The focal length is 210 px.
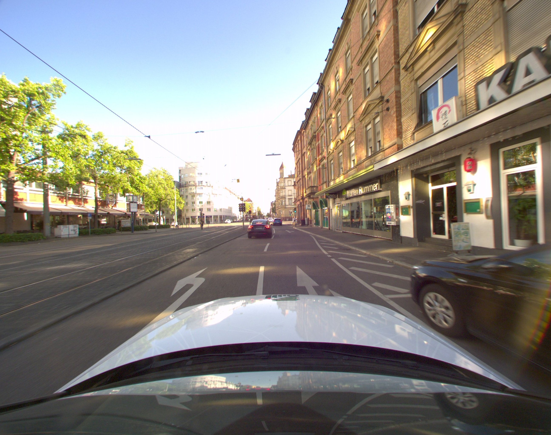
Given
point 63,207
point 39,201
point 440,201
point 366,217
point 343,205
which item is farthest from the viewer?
point 63,207

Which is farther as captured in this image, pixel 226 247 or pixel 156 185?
pixel 156 185

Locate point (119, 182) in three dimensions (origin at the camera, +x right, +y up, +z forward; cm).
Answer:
(-2303, 484, 2972)

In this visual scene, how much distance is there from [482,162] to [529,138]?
1.24 m

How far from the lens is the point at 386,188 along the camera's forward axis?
36.8ft

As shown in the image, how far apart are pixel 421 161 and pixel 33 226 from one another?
40.1 m

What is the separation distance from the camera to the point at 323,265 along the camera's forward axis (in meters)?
6.67

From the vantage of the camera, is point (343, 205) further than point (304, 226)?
No

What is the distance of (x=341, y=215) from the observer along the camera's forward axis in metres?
18.0

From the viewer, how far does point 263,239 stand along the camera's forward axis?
14.7 metres

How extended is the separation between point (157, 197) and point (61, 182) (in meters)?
22.5

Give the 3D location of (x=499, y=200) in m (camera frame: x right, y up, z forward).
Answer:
(6.25, 0.43, 5.86)

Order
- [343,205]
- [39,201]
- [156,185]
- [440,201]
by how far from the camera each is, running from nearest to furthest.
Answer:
1. [440,201]
2. [343,205]
3. [39,201]
4. [156,185]

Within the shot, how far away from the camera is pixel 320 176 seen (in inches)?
1001

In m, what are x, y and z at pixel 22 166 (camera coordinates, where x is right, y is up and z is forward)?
(-23.65, 4.55, 18.96)

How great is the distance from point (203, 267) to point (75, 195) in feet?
127

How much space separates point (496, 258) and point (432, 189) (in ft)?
28.1

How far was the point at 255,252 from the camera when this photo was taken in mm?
9401

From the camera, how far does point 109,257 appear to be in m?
8.57

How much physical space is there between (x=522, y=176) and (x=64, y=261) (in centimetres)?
1555

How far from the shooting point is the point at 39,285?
488cm

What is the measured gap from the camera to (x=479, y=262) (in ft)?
7.15

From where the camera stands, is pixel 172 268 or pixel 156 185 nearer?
pixel 172 268
